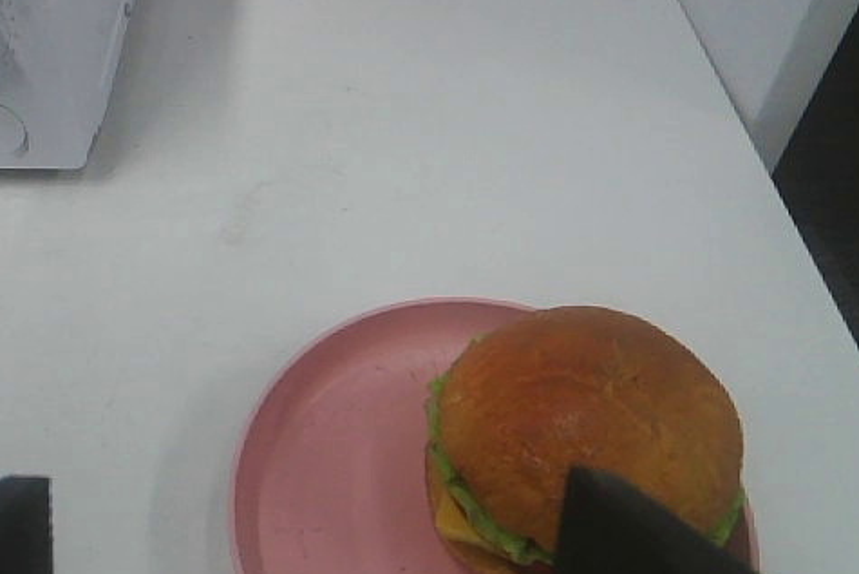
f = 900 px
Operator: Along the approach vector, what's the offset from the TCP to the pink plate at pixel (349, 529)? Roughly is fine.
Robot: 22 cm
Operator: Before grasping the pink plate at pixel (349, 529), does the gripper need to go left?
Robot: No
